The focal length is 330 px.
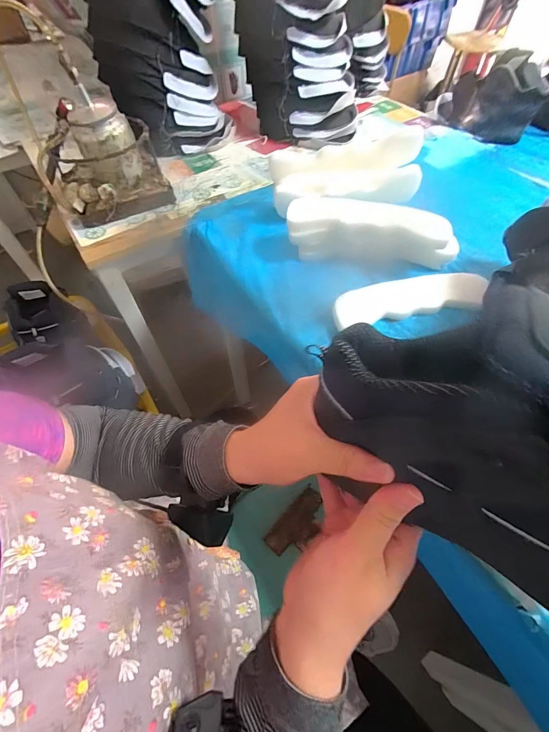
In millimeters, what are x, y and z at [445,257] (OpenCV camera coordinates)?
(284, -181, 545)

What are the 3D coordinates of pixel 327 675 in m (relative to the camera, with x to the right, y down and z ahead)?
(0.032, 0.186, 0.196)

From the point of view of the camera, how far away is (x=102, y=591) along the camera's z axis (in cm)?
22.8

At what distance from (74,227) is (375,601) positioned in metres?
0.777

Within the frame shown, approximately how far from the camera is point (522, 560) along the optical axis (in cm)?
18.5

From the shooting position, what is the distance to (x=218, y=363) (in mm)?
903

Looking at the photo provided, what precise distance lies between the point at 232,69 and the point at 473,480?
121.4 centimetres

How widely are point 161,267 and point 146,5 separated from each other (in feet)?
1.696

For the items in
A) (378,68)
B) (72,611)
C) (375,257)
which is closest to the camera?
(72,611)

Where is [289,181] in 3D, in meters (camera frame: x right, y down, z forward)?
(0.029, -0.348, 0.618)

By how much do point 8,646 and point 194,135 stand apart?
96.3 cm

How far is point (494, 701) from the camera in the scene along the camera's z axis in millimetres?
574

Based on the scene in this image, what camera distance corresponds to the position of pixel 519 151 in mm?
843

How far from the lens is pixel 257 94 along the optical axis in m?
0.843

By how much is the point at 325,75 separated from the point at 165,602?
3.399 feet

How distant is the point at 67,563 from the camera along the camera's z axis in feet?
0.715

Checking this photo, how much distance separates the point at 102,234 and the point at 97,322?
37.3 centimetres

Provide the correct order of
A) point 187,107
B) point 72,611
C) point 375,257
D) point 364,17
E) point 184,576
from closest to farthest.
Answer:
1. point 72,611
2. point 184,576
3. point 375,257
4. point 187,107
5. point 364,17

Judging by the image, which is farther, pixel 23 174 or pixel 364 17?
pixel 23 174

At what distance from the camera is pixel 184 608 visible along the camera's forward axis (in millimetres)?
270

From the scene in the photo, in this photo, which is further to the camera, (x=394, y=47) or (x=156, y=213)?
(x=394, y=47)

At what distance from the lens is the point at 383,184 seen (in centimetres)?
61.6

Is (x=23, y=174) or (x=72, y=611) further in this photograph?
(x=23, y=174)
